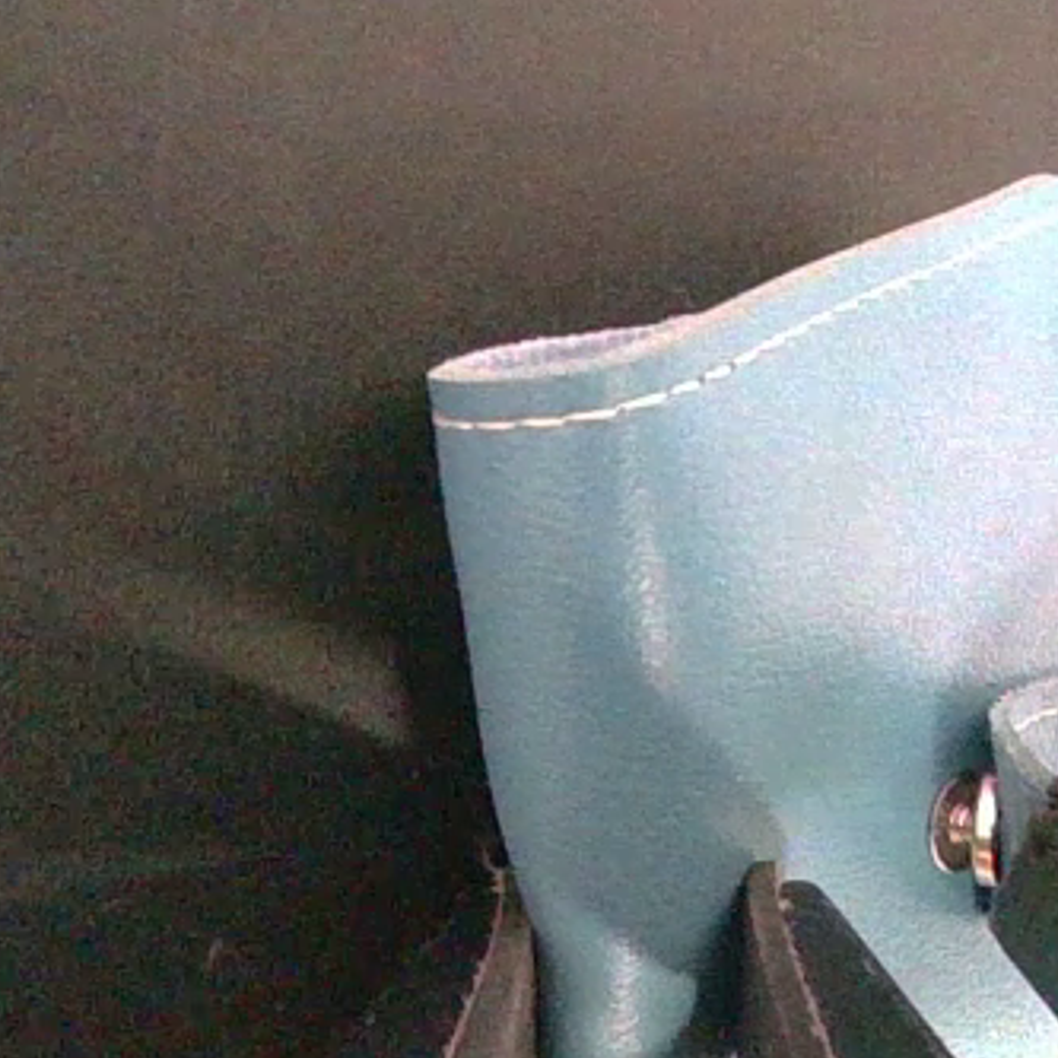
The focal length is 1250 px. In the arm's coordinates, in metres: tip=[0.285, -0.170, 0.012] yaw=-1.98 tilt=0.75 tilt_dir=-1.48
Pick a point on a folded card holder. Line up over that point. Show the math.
Folded card holder: at (789, 700)
Where the gripper would land: (639, 945)
Gap right in the image ≈ 0.006 m
Gap up in the image ≈ 0.020 m
Image right, in the arm's axes = (cos(yaw), sin(yaw)) = (cos(-1.98), sin(-1.98)) = (-0.398, -0.917)
Image up, in the arm's axes = (-sin(yaw), cos(yaw)) = (0.917, -0.398)
Move = gap right · image right + gap up · image up = 0.006 · (-0.398, -0.917) + 0.020 · (0.917, -0.398) = (0.016, -0.013) m
Target = tip + move = (0.285, -0.170) + (0.016, -0.013) = (0.301, -0.183) m
Length of the move = √(0.016² + (-0.013)²) = 0.021 m
Lined up before the move (within 0.02 m)? 0.021 ≥ 0.02, so no
